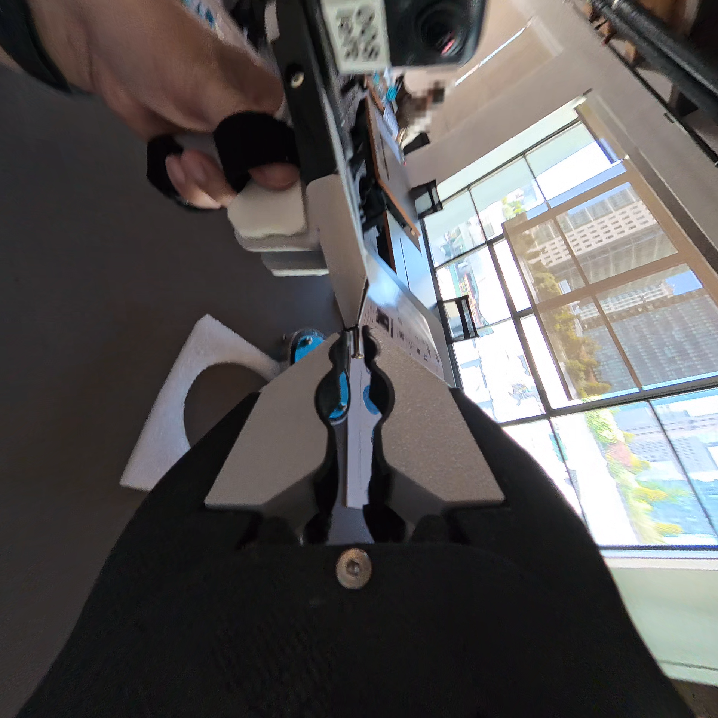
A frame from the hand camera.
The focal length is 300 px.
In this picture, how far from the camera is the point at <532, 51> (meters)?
Looks like 4.443 m.

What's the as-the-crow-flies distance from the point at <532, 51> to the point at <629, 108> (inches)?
Approximately 85.3 in.

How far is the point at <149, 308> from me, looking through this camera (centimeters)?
Looks like 20.1 cm.

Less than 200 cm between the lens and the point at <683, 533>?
Nope.

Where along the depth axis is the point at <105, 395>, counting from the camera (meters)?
I'd estimate 0.167 m.

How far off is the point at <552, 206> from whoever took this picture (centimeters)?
The depth is 377.5 cm.

